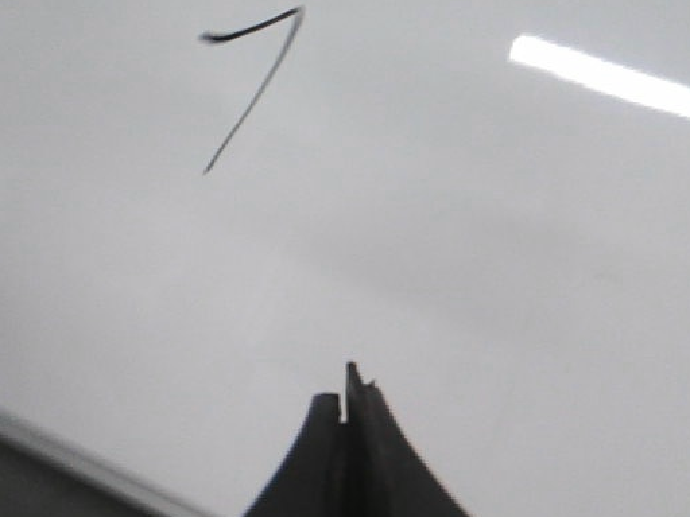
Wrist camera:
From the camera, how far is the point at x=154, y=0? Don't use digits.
Forty-three centimetres.
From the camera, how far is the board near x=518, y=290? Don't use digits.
Thirty-eight centimetres.
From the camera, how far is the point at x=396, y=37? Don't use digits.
Forty centimetres.
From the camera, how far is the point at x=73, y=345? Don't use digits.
Forty-five centimetres.
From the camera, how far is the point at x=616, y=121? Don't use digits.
Thirty-seven centimetres.
